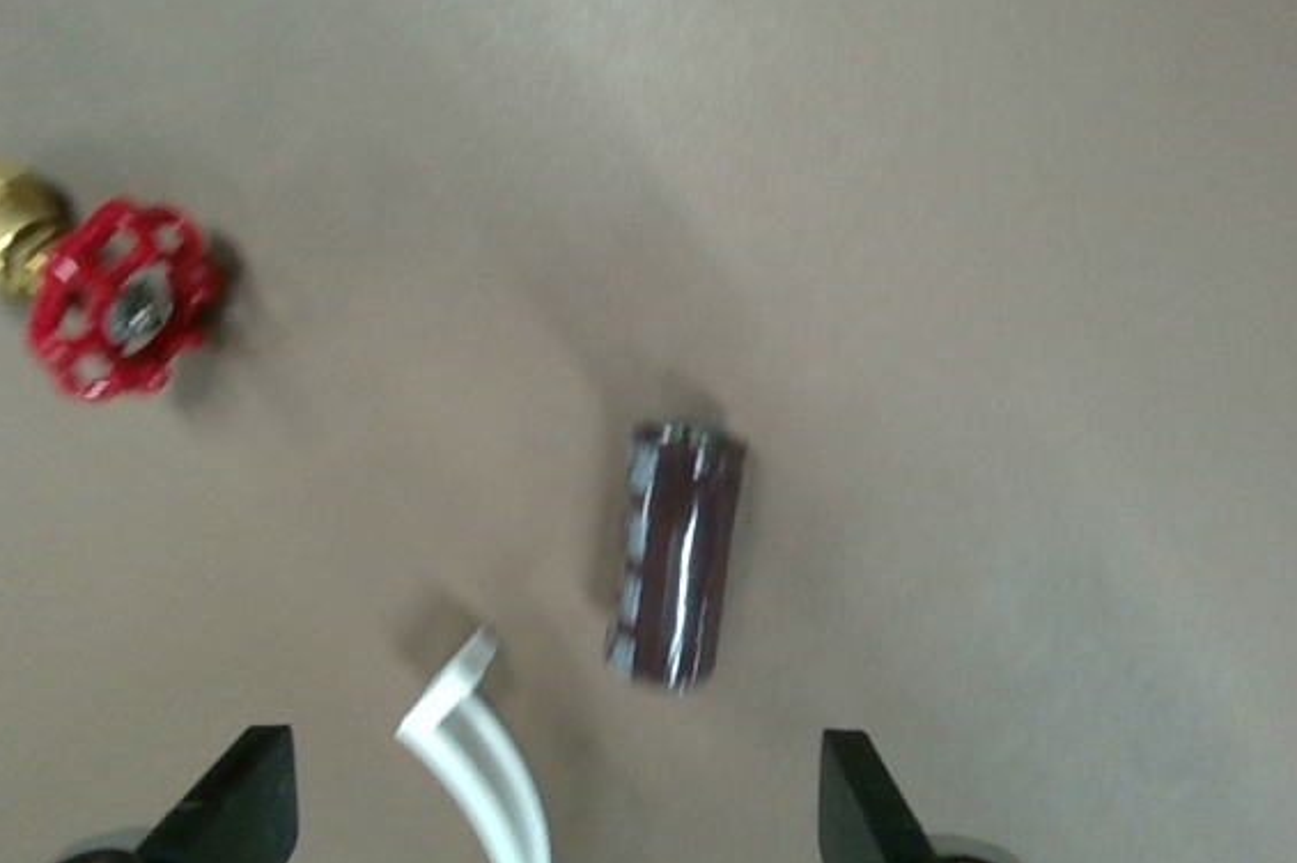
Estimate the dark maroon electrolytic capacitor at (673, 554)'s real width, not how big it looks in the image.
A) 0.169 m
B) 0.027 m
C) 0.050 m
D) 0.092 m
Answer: B)
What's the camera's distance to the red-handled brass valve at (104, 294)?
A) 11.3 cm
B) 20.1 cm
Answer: B)
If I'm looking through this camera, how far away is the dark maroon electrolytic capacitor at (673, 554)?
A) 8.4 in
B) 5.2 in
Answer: A)
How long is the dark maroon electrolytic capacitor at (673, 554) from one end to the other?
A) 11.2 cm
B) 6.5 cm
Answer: B)
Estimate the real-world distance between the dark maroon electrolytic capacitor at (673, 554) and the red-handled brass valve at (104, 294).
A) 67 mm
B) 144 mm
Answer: B)
